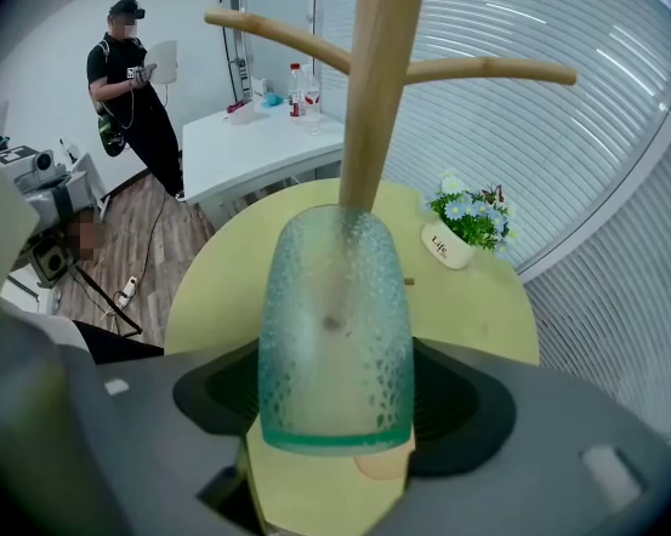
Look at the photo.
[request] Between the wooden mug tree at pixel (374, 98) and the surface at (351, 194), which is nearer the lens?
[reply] the wooden mug tree at pixel (374, 98)
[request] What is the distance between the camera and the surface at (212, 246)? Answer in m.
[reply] 0.37m
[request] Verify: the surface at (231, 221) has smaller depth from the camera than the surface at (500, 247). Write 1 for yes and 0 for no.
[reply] 0
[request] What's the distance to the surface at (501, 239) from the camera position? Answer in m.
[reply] 0.25m
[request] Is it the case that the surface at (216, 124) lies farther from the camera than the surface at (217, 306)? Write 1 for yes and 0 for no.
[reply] 1
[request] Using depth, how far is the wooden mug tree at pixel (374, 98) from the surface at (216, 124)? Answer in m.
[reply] 1.03m
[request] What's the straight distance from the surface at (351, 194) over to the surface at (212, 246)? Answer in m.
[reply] 0.40m
